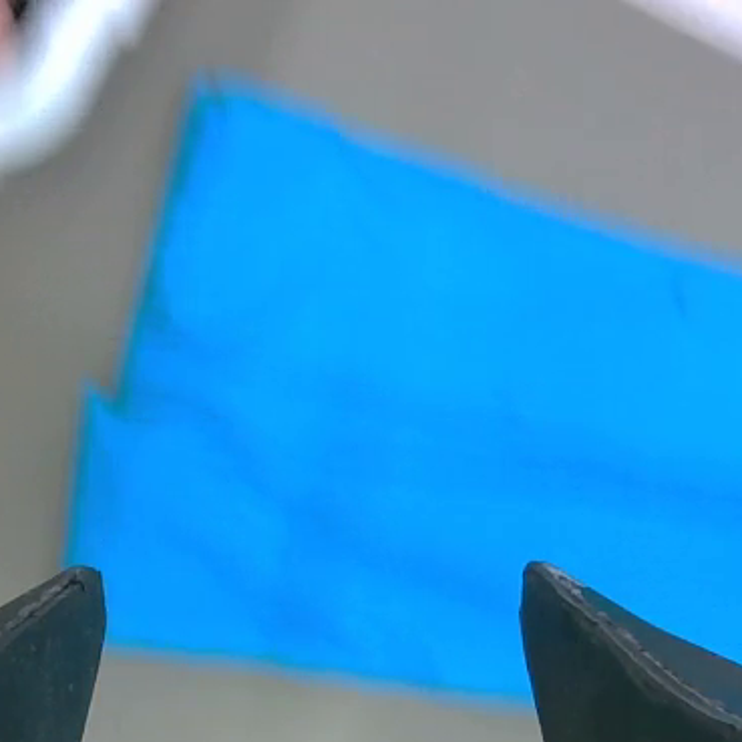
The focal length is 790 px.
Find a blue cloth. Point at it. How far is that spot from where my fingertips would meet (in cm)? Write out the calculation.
Where the fingertips would meet: at (308, 585), depth ~ 14.9 cm
Blue cloth: at (407, 383), depth ~ 34.4 cm
Ahead = object depth - fingertip depth = 34.4 - 14.9 = 19.5 cm
Right of the fingertips ~ 4.4 cm
Down from the fingertips ~ -6.3 cm
Straight-line distance = sqrt(ahead**2 + right**2 + down**2) = sqrt(19.5**2 + 4.4**2 + (-6.3)**2) = 21.0 cm
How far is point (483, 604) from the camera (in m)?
0.343
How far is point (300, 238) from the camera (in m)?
0.338
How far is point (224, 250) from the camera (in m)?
0.328
